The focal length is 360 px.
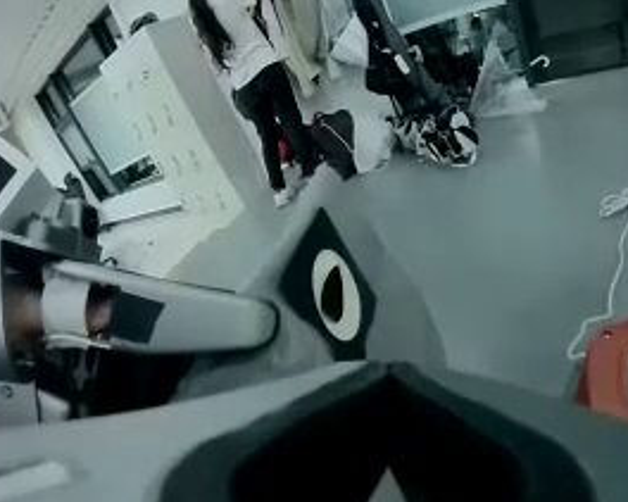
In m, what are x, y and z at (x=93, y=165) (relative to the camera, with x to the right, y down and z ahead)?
(-3.689, -1.281, 5.586)

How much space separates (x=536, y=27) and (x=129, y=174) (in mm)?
5574

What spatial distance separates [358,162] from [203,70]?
172.1 cm

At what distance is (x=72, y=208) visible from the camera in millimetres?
178

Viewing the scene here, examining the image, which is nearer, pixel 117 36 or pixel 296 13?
pixel 296 13

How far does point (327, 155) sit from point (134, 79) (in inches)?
76.65

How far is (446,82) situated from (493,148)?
1.088 meters

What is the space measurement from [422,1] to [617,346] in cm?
261.6

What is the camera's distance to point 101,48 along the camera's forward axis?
3854 mm

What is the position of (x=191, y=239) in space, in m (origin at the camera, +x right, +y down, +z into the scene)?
(-1.165, -0.095, 3.440)

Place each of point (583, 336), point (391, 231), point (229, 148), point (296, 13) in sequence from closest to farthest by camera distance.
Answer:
point (583, 336) → point (391, 231) → point (296, 13) → point (229, 148)

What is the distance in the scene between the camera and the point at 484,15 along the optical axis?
1994 millimetres

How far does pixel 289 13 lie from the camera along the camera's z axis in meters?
1.938

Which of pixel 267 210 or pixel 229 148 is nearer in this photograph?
pixel 267 210

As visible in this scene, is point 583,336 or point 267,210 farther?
point 267,210

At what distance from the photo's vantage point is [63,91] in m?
4.840

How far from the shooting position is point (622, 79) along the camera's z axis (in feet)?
5.140

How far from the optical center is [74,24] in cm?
350.3

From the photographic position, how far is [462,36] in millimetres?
2187

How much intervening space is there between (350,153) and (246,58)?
0.940 metres

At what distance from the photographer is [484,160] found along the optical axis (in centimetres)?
165.3

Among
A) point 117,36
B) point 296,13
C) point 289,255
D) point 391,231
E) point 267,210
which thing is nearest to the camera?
point 289,255

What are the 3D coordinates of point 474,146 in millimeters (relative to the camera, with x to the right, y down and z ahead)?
(799, -516, 1617)
